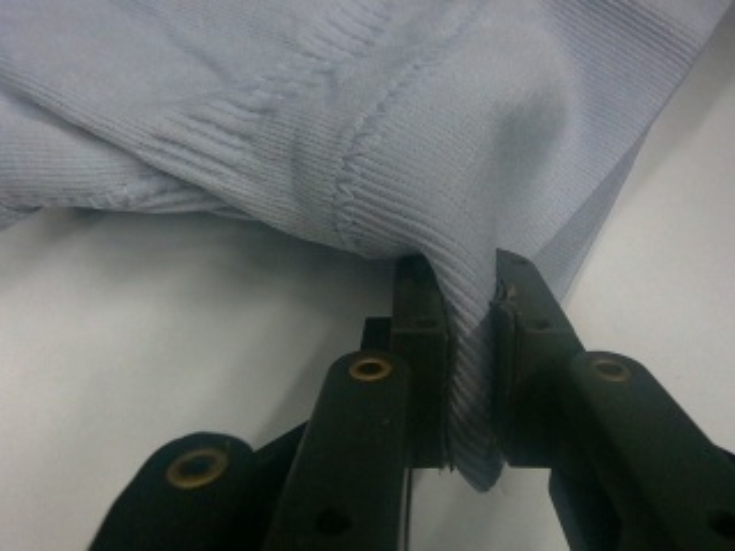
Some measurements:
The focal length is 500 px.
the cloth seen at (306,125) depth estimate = 9.6 cm
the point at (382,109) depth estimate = 9.4 cm
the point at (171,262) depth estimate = 13.9 cm
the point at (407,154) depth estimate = 9.2 cm
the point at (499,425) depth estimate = 8.2 cm
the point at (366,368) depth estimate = 7.4 cm
